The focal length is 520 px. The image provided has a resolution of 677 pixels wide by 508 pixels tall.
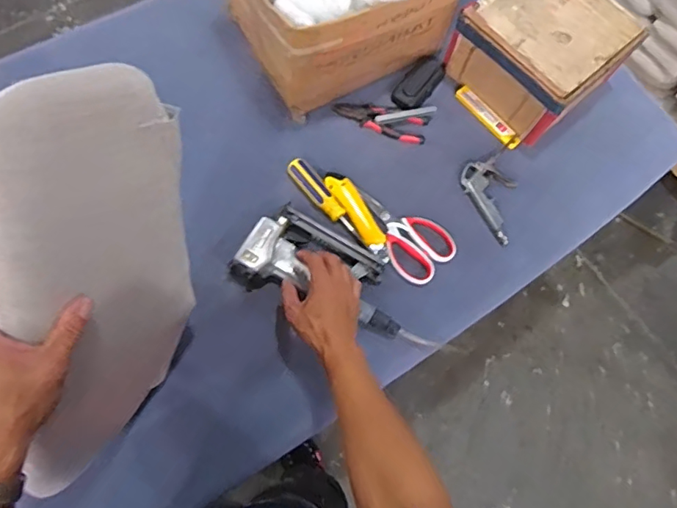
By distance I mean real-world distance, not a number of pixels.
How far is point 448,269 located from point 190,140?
0.44 metres

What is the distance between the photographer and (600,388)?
1.50 m

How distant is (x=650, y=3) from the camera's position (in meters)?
1.51

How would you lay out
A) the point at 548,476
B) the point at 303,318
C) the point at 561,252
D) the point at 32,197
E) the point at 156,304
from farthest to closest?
1. the point at 548,476
2. the point at 561,252
3. the point at 303,318
4. the point at 156,304
5. the point at 32,197

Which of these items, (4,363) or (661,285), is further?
(661,285)

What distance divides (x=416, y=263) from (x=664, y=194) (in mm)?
1364

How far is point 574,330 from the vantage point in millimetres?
1542

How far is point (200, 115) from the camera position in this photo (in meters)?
0.81

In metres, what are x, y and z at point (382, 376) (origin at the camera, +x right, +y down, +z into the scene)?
(0.065, 0.181, 0.764)

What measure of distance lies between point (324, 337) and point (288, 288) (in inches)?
3.71

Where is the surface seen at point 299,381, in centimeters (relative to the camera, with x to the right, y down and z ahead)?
(-5.5, 17.9, 73.2)

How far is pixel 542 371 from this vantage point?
1.50m

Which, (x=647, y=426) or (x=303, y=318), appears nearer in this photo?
(x=303, y=318)

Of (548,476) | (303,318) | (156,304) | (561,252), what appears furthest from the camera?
(548,476)

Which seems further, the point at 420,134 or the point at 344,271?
the point at 420,134

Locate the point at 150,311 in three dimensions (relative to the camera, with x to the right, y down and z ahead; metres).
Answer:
(-0.201, 0.062, 0.557)

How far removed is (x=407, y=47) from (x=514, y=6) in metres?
0.17

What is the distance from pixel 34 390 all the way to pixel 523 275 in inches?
26.35

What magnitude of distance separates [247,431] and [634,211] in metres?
1.62

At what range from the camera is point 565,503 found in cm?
139.6

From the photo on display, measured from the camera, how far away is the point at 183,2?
3.015 feet

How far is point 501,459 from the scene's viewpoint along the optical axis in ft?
4.67

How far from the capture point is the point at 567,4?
80.6cm
